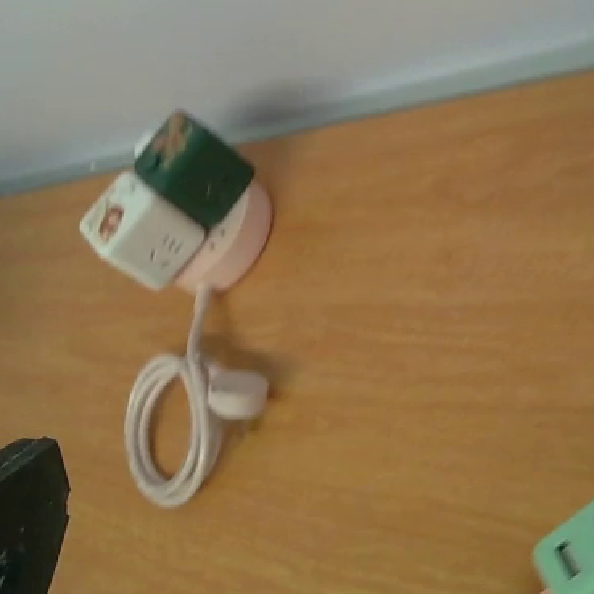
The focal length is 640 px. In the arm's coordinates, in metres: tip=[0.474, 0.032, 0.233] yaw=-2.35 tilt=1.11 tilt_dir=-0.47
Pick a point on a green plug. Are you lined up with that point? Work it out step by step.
Green plug: pixel (187, 163)
Spot straight below the gripper: (588, 564)
Gap right in the picture ≈ -0.215 m
Gap up in the picture ≈ 0.254 m
Picture right, in the arm's axes = (cos(yaw), sin(yaw)) = (cos(-2.35), sin(-2.35)) = (-0.703, -0.711)
Picture up, in the arm's axes = (-sin(yaw), cos(yaw)) = (0.711, -0.703)
Move = gap right * picture right + gap up * picture up = -0.215 * (-0.703, -0.711) + 0.254 * (0.711, -0.703) = (0.332, -0.026) m
Target = tip + move = (0.474, 0.032) + (0.332, -0.026) = (0.806, 0.006) m
Distance to move = sqrt(0.332^2 + (-0.026)^2) = 0.333 m
Lined up (within 0.02 m)? 0.333 >= 0.02, so no
